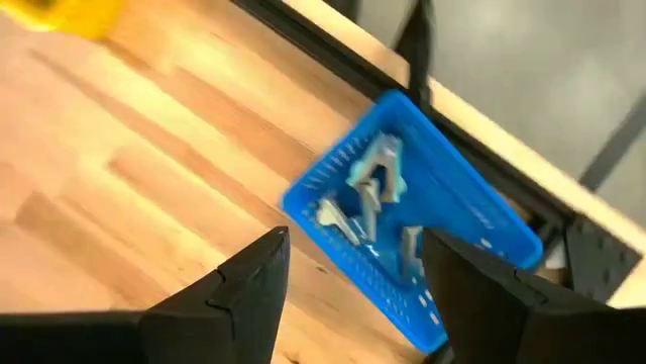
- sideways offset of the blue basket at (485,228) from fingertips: 115 mm to the right
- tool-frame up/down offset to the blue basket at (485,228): 72 mm down
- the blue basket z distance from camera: 264 mm
